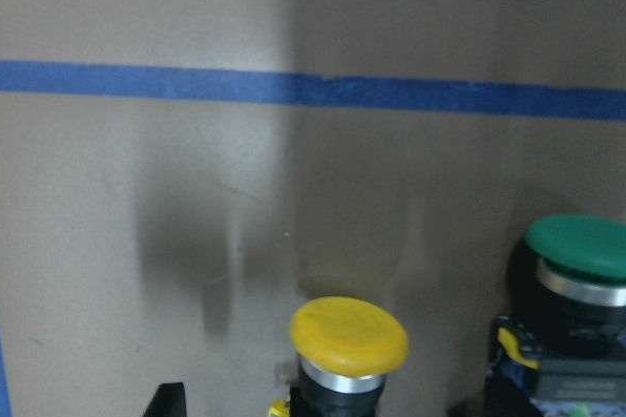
Question: whats the distance gripper tips -> the yellow-capped push-button @ x=349, y=337
Answer: 2.1 cm

